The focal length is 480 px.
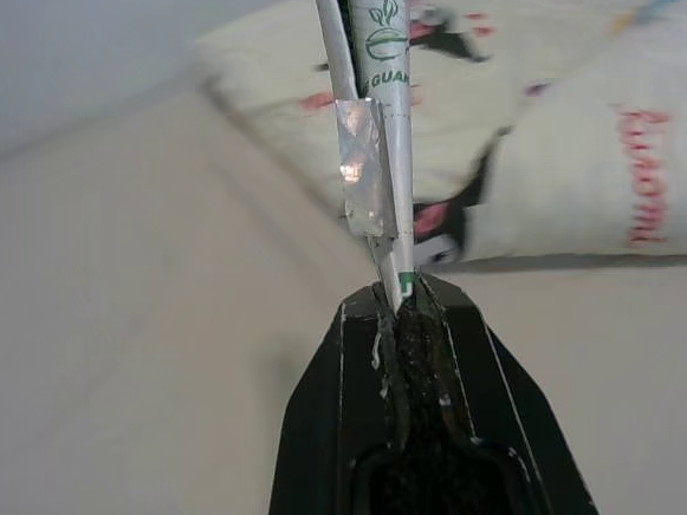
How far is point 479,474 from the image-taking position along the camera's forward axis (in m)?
0.060

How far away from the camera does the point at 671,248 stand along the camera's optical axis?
15.95 inches

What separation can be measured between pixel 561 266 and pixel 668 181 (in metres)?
0.116

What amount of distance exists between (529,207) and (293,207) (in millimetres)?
265

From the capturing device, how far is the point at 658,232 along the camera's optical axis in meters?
0.395

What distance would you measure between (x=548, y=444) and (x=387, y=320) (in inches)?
1.30

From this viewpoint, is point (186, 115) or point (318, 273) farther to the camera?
point (186, 115)

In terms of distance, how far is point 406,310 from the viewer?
0.088 metres

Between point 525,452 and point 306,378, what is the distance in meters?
0.032

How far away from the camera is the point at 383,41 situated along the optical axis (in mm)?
107

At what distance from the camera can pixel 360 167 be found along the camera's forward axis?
0.334 ft

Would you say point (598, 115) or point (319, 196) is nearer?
point (598, 115)

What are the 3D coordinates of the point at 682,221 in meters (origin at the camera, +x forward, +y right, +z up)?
(0.387, 0.279, 0.030)

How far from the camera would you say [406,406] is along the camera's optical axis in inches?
2.65

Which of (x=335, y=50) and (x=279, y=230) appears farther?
(x=279, y=230)

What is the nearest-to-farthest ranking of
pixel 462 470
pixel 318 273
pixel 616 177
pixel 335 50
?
1. pixel 462 470
2. pixel 335 50
3. pixel 616 177
4. pixel 318 273

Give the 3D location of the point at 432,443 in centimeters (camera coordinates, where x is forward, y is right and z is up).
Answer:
(6.4, 1.2, -2.5)

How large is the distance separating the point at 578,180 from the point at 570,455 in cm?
38.6

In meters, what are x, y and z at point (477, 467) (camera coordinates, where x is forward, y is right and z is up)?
(0.060, 0.017, -0.026)

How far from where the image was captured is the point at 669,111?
0.416 metres

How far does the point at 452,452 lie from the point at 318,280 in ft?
1.410

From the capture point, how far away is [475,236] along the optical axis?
0.432 meters

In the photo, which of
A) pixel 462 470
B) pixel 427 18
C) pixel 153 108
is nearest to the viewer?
pixel 462 470
